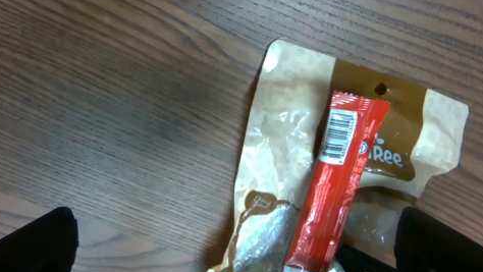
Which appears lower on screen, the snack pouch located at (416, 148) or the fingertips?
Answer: The fingertips.
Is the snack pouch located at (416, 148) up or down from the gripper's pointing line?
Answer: Down.
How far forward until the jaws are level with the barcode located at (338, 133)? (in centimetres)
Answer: 9.5cm.
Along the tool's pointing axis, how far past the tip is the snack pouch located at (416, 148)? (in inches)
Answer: 4.5in.
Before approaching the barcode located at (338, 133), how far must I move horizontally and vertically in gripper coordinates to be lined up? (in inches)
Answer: Right: 2.5in, down: 1.0in.
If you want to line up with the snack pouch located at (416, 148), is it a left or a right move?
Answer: Right.
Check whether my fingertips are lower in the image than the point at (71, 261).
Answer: No.
